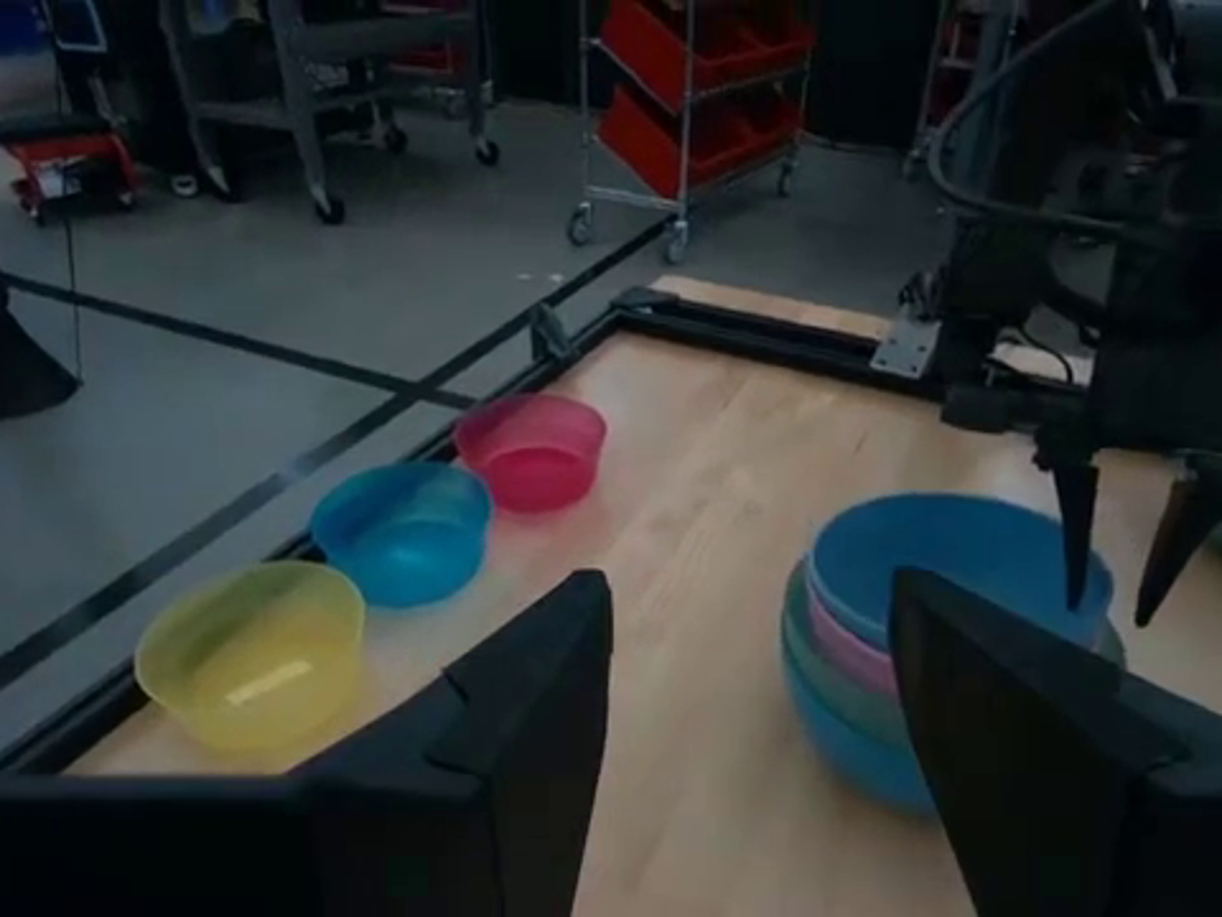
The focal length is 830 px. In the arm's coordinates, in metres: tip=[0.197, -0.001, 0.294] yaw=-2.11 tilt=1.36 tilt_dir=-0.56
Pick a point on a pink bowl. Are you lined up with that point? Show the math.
Pink bowl: pixel (856, 658)
Where the gripper would land if it went straight down: below the image
Error right in the image ≈ 0.093 m
Error up in the image ≈ 0.195 m
Image right, in the arm's axes = (cos(yaw), sin(yaw)) = (cos(-2.11), sin(-2.11)) = (-0.513, -0.858)
Image up, in the arm's axes = (-sin(yaw), cos(yaw)) = (0.858, -0.513)
Move = error right * image right + error up * image up = 0.093 * (-0.513, -0.858) + 0.195 * (0.858, -0.513) = (0.120, -0.180) m
Goal = tip + move = (0.197, -0.001) + (0.120, -0.180) = (0.317, -0.181) m
Distance to move = sqrt(0.120^2 + (-0.180)^2) = 0.216 m
Lined up (within 0.02 m)? 0.216 >= 0.02, so no
